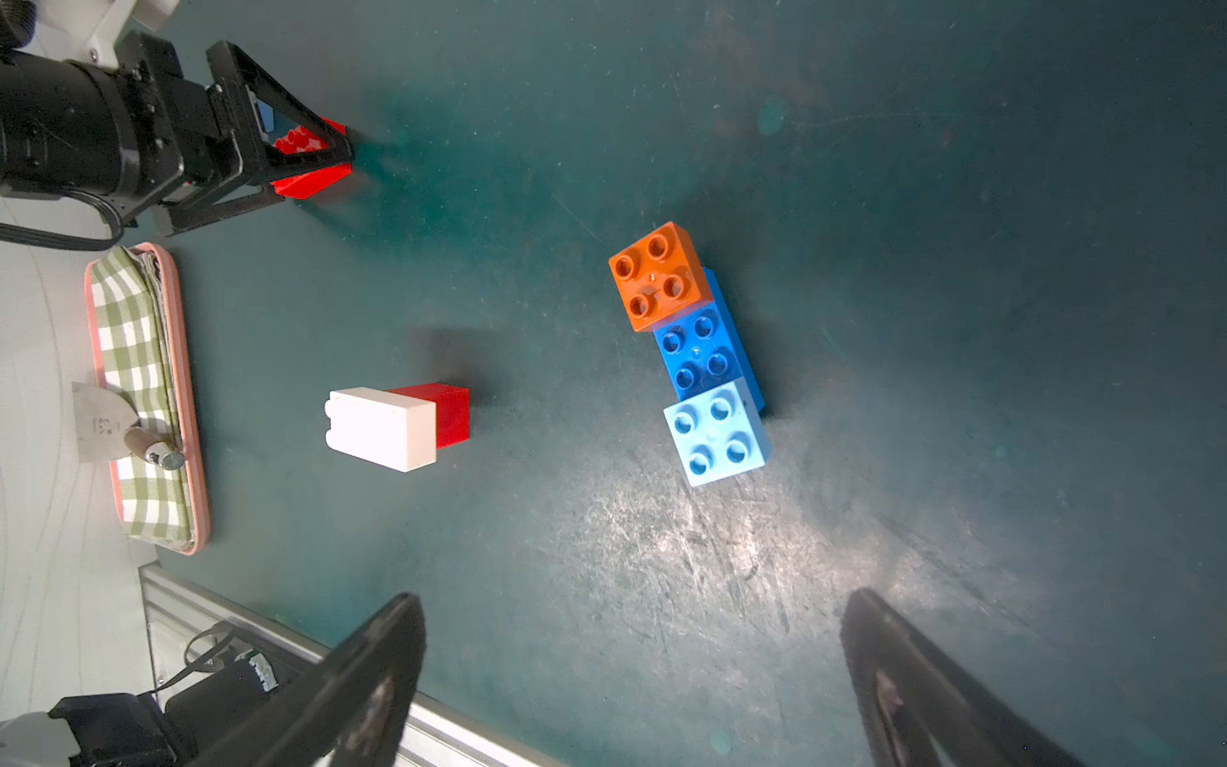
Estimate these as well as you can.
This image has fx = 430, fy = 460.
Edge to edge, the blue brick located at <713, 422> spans 3 centimeters.
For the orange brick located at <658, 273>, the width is 3 centimeters.
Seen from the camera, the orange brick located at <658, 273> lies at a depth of 18 centimeters.
